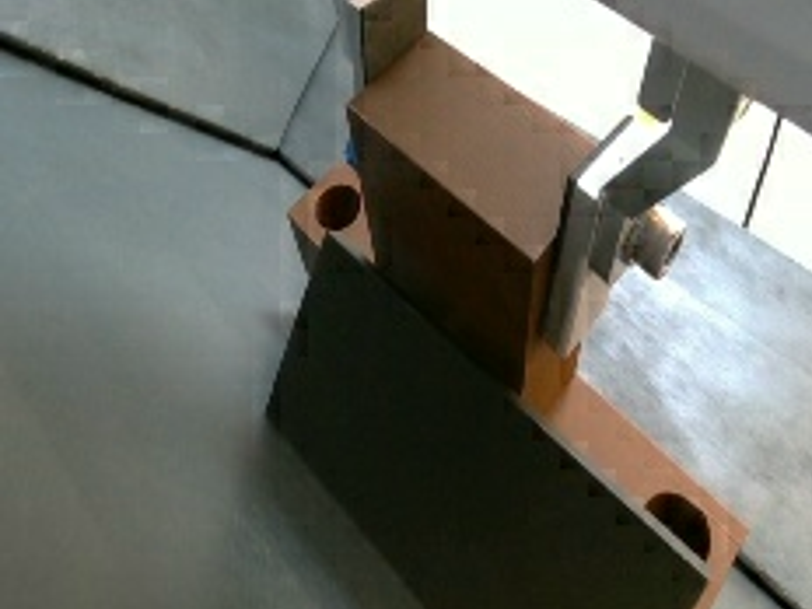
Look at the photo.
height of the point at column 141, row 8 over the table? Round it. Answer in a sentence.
The point at column 141, row 8 is 5cm above the table.

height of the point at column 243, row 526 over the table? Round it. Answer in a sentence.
The point at column 243, row 526 is 0cm above the table.

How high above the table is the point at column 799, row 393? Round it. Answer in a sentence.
Relative to the table, the height of the point at column 799, row 393 is 8cm.

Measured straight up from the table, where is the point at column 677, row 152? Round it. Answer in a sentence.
Measured up from the table, the point at column 677, row 152 is at 10cm.

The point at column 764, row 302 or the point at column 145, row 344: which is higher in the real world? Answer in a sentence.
Of the point at column 764, row 302 and the point at column 145, row 344, the point at column 764, row 302 is higher.

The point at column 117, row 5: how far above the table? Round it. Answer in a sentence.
Measured up from the table, the point at column 117, row 5 is at 4cm.

